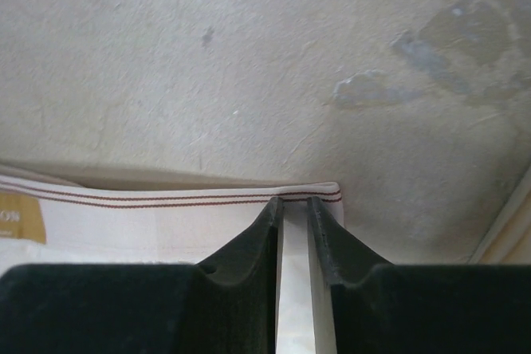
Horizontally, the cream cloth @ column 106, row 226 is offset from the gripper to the left.
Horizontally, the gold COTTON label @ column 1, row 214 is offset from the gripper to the left.
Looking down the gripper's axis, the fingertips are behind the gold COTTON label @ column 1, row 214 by 0.8 centimetres.
